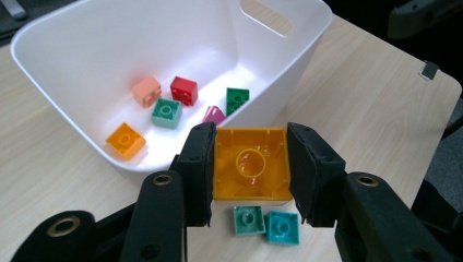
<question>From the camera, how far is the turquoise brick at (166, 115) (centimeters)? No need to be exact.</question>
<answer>30</answer>
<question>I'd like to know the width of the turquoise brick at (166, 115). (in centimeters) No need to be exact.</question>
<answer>3</answer>
